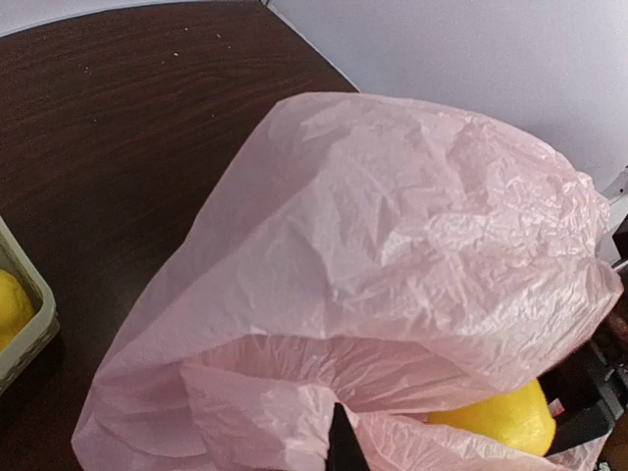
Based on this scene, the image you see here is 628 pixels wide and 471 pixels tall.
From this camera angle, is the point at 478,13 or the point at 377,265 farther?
the point at 478,13

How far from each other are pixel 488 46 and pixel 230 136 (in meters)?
0.498

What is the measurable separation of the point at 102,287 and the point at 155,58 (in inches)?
12.99

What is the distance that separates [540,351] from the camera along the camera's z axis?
0.364 feet

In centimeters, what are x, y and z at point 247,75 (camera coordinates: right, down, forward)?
(-11.5, -26.3, 45.8)

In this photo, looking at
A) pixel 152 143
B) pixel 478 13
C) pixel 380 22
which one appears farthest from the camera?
pixel 380 22

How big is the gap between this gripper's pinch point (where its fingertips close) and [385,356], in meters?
0.030

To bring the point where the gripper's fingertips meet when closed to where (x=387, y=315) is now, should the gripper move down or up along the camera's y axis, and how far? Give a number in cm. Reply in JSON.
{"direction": "up", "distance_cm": 3.1}

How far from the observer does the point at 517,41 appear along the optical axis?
17.85 inches

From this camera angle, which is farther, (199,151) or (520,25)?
(520,25)

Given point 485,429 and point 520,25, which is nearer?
point 485,429

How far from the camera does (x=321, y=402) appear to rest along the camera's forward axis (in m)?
0.080

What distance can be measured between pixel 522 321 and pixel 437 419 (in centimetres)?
5.5

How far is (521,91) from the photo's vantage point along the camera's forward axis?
1.643 ft

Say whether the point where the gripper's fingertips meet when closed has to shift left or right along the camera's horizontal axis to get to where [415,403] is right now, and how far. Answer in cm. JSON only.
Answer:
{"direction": "right", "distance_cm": 3.4}

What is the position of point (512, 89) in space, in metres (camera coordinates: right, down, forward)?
(0.361, -0.294, 0.508)

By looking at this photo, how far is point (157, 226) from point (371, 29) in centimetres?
59.1

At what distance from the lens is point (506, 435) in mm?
111

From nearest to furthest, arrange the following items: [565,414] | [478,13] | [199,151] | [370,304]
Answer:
[370,304]
[565,414]
[199,151]
[478,13]

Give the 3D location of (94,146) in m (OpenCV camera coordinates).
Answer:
(-0.237, -0.102, 0.278)

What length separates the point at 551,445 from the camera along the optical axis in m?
0.117

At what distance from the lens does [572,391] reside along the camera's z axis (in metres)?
0.140

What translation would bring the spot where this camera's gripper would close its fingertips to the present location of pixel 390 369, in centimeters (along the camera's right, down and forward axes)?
(2.3, -0.9, 1.7)

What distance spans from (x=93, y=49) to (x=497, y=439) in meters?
0.559

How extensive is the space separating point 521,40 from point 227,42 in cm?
52.6

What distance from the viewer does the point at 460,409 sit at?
0.122 meters

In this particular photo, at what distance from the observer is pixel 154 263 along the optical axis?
0.270 meters
